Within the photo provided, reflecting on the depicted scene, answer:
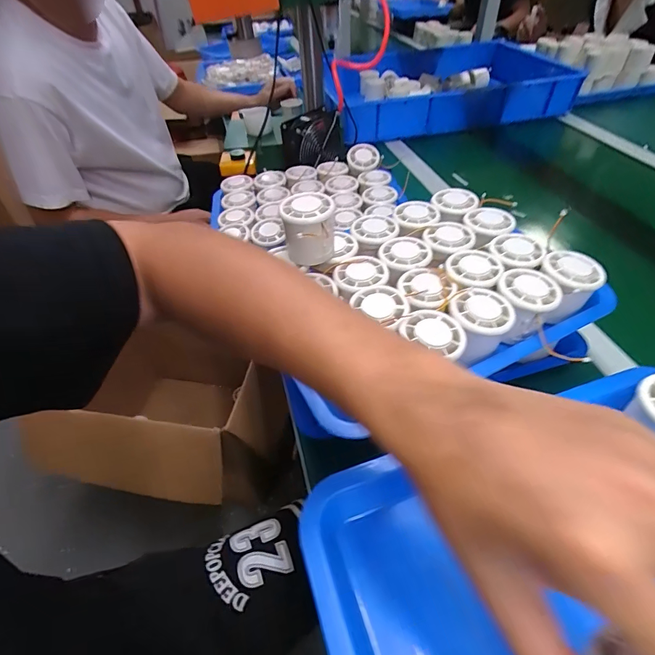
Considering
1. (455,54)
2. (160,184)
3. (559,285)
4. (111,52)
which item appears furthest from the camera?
(455,54)

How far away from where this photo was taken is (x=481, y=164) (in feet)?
3.448

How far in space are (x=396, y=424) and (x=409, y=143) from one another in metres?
0.951

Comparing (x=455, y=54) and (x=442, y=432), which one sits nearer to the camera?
(x=442, y=432)

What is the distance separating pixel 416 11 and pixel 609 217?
1754 mm

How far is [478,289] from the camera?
1.229ft

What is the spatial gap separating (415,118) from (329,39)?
0.254 m

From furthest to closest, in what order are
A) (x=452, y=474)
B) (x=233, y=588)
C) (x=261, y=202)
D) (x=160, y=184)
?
1. (x=160, y=184)
2. (x=261, y=202)
3. (x=233, y=588)
4. (x=452, y=474)

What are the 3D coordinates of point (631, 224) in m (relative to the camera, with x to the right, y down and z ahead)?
(0.850, -0.289, 1.101)

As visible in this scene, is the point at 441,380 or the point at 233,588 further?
the point at 233,588

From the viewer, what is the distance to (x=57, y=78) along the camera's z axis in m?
0.671

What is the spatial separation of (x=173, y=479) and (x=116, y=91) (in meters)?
0.818

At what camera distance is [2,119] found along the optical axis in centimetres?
71.9

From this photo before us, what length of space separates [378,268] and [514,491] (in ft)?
0.988

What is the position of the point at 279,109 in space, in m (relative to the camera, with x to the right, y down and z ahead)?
(-0.126, -0.569, 1.026)

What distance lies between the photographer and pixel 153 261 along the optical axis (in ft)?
0.814

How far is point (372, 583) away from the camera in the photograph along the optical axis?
27.4 centimetres

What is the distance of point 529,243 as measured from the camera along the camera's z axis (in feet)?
1.386

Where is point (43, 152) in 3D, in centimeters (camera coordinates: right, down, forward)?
(-55.7, -34.3, 77.2)

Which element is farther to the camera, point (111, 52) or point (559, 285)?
point (111, 52)

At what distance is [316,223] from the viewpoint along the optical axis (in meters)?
0.384

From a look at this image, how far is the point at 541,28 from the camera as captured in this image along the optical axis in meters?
1.525

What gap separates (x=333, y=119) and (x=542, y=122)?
575 mm
